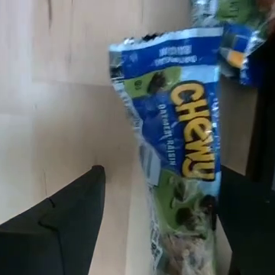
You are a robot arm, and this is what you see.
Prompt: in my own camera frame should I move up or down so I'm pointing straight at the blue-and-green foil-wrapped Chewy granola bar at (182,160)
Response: Up

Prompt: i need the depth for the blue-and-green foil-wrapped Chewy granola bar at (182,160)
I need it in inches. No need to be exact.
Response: 3 inches

